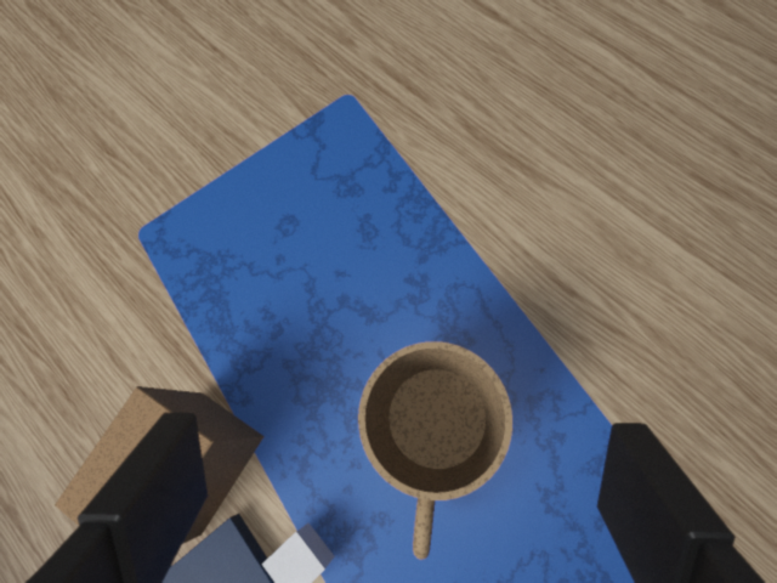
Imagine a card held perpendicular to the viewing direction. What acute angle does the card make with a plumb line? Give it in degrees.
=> 74
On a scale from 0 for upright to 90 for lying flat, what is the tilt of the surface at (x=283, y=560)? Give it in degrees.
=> 90
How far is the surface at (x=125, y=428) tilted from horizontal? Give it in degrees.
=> 0
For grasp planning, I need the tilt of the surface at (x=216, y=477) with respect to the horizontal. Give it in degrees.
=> 90
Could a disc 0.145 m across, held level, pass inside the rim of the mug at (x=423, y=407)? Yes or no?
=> no
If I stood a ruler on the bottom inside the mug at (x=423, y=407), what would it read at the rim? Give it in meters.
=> 0.084
